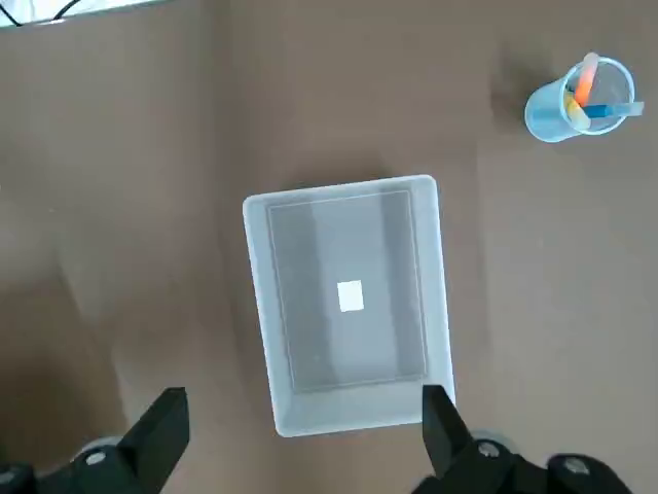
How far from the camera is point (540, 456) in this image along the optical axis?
630mm

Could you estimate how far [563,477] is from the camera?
0.284 ft

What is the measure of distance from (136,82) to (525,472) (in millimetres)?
645

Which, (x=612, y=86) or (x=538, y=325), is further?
(x=538, y=325)

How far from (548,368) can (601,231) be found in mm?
224

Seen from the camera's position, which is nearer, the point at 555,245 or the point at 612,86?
the point at 612,86

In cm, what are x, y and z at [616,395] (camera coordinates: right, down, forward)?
(44.6, 22.9, 61.6)

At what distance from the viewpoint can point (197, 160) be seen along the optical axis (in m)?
0.581

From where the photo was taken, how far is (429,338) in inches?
23.33

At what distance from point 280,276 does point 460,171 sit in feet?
1.006

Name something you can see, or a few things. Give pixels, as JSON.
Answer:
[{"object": "clear box", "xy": [351, 298]}]

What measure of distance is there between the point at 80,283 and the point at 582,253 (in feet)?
2.496

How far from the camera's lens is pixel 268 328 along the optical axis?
533mm

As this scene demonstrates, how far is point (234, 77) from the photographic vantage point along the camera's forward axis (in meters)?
0.566

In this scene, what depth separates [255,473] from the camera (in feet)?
2.101

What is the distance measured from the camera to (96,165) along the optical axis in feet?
1.915

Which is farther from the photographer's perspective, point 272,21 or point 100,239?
point 100,239

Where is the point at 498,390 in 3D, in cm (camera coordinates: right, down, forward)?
(26.2, 22.1, 61.8)
